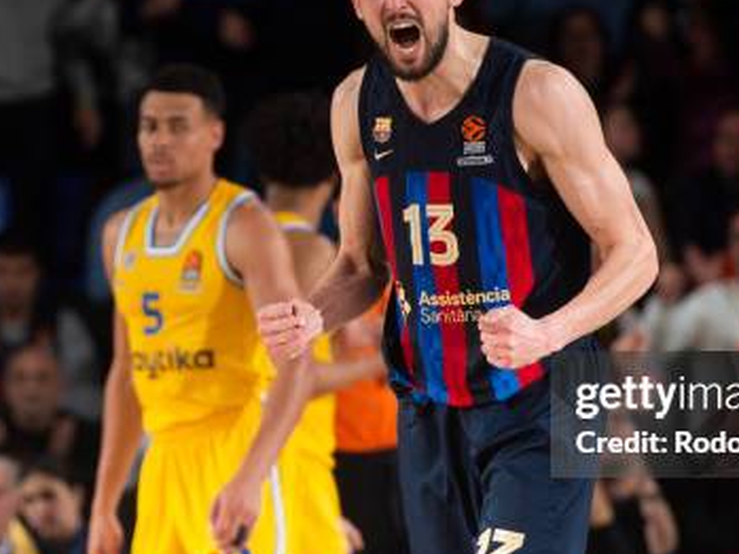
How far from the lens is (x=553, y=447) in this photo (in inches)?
434

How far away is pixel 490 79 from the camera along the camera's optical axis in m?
11.1

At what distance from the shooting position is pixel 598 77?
2102 cm

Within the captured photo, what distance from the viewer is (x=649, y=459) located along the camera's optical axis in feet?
39.2

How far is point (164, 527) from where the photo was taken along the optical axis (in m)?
13.3

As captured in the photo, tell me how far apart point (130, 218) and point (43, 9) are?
24.1ft

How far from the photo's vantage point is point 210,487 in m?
13.3

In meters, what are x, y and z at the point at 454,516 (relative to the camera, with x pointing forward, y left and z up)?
(11.26, -0.21, -0.60)

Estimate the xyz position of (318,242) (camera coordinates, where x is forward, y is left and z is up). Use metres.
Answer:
(14.31, 0.16, 0.11)

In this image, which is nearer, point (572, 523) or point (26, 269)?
point (572, 523)

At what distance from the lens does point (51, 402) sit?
18.0 metres

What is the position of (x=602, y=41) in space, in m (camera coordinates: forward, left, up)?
(21.06, -1.08, 1.10)

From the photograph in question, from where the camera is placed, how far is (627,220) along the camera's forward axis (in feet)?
35.6

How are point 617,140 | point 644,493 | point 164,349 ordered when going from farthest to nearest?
point 617,140
point 644,493
point 164,349

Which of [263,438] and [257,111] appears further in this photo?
[257,111]

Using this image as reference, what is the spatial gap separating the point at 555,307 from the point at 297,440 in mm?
3248

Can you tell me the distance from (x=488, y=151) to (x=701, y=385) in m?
1.15

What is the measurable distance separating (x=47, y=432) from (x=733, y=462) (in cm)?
634

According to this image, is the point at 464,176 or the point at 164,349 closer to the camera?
the point at 464,176

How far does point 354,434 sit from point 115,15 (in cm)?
593

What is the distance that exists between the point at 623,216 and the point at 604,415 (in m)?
0.69

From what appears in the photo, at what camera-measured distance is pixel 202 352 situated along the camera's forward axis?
1324 cm

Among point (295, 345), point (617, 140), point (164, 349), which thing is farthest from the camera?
point (617, 140)
